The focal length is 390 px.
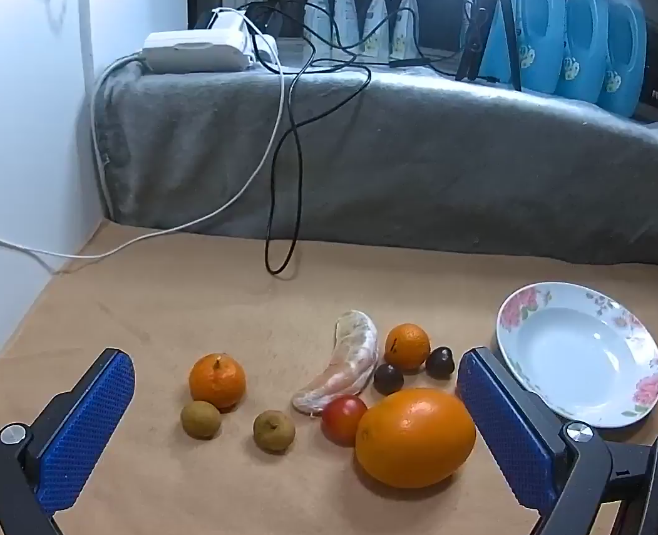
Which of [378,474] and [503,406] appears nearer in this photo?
[503,406]

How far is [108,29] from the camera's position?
0.35 metres

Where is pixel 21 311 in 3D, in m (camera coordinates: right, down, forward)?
(-0.304, 0.051, 0.294)

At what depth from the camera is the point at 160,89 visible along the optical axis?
13.86 inches

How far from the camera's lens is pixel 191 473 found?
212 mm

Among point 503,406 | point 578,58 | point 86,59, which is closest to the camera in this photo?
point 503,406

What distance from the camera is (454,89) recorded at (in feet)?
1.15

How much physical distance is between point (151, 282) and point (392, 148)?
284 millimetres

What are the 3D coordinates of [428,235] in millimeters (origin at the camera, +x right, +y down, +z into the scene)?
(116, -36, 438)

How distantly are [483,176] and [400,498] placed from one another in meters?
0.33

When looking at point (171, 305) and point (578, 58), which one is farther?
point (578, 58)

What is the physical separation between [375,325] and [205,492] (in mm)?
202

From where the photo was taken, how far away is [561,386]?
0.28 metres

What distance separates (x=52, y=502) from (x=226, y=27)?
438mm

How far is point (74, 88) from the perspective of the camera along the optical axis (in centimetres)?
32.9

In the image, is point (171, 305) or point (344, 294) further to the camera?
point (344, 294)

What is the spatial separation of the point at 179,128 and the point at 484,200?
0.35 meters

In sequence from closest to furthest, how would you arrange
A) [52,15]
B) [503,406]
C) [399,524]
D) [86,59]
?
[503,406] → [399,524] → [52,15] → [86,59]

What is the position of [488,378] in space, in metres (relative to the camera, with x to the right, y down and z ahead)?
(0.042, 0.029, 0.093)

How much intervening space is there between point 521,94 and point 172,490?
491mm

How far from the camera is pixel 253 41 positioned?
0.36m

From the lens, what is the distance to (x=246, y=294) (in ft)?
1.20

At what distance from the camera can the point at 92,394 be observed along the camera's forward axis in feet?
0.26
